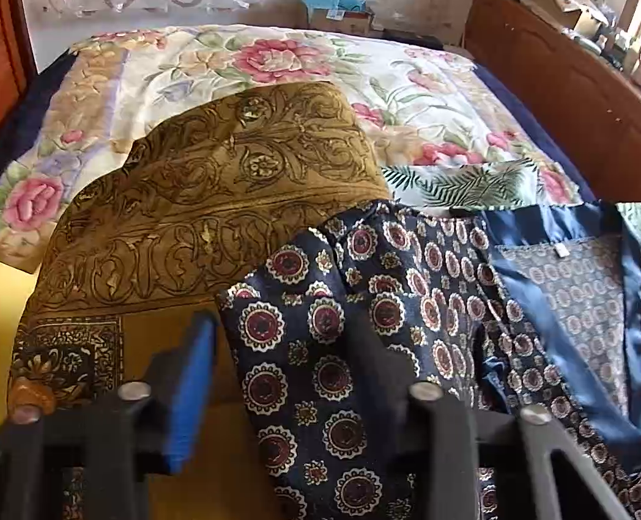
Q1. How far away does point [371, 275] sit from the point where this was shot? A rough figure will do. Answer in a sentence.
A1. The distance from the camera to point [371, 275] is 6 inches.

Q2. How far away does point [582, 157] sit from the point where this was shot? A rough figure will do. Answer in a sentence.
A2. The distance from the camera to point [582, 157] is 52 inches.

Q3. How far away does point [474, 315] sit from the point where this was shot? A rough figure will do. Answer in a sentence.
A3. The distance from the camera to point [474, 315] is 8 inches.

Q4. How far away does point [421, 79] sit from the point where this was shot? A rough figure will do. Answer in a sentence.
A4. The distance from the camera to point [421, 79] is 41 inches.

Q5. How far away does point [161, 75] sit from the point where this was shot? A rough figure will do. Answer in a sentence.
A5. The distance from the camera to point [161, 75] is 30 inches.

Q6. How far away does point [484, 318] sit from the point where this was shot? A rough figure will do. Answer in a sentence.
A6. The distance from the camera to point [484, 318] is 8 inches.

